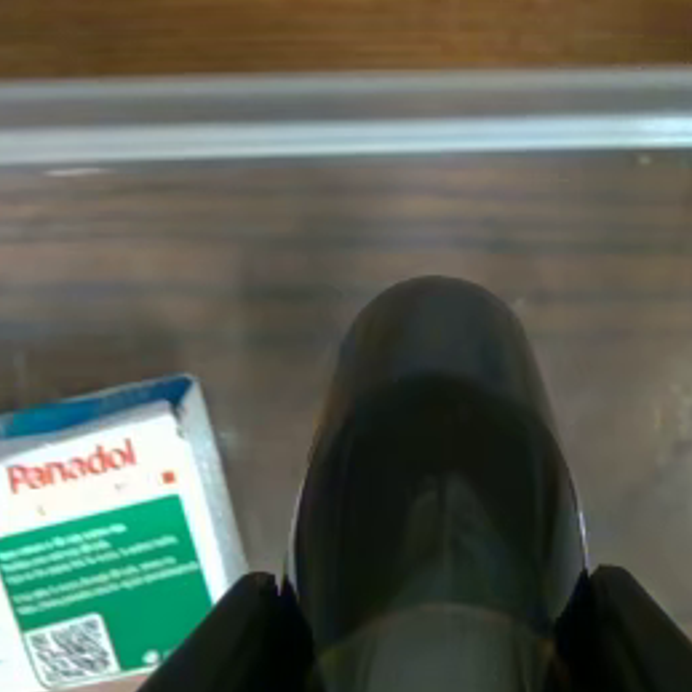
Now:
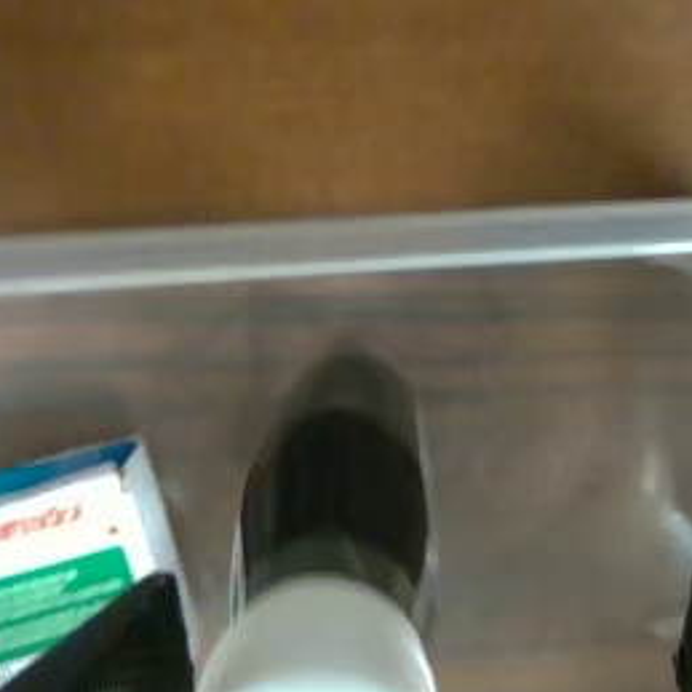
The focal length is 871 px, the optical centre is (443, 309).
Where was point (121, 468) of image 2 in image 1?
[176, 409]
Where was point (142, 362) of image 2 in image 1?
[196, 289]
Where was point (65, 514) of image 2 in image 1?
[111, 458]
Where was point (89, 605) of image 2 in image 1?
[136, 564]
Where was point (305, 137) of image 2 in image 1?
[391, 34]
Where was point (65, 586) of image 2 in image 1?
[111, 541]
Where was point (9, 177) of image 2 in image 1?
[47, 69]
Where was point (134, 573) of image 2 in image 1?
[191, 527]
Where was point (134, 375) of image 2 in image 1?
[186, 304]
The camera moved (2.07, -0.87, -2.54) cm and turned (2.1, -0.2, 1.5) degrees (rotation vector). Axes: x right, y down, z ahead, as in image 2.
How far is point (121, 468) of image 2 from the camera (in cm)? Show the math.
Match in image 1: (176, 409)
Lens distortion: small
Without the rotation = (176, 409) rotated by (-2.1, 0.2, -1.5) degrees = (181, 448)
Shift in x = 181 − 121 = 60 px
Pixels from centre = 181 − 443 = -262 px
Depth = (focal length × move right − pixels from centre × move ahead) ÷ shift = (871 × 2.07 − (-262) × (-2.54)) ÷ 60 = (1802.97 − 665.48) ÷ 60 = 1137.49 ÷ 60 = 19.0 cm
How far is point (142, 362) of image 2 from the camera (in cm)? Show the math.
Match in image 1: (196, 289)
Lens distortion: small
Without the rotation = (196, 289) rotated by (-2.1, 0.2, -1.5) degrees = (199, 327)
Shift in x = 199 − 142 = 57 px
Pixels from centre = 199 − 443 = -244 px
Depth = (focal length × move right − pixels from centre × move ahead) ÷ shift = (871 × 2.07 − (-244) × (-2.54)) ÷ 57 = (1802.97 − 619.76) ÷ 57 = 1183.21 ÷ 57 = 20.8 cm
